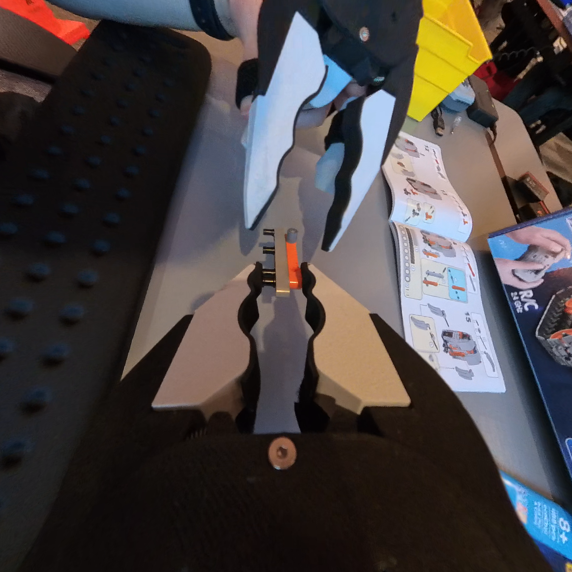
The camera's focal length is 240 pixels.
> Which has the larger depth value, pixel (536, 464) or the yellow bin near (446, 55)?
The yellow bin near (446, 55).
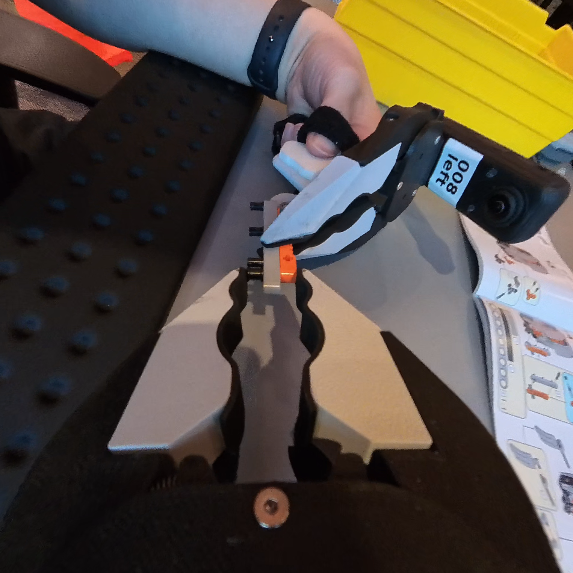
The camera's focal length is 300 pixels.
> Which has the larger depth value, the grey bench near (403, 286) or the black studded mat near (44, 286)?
The grey bench.
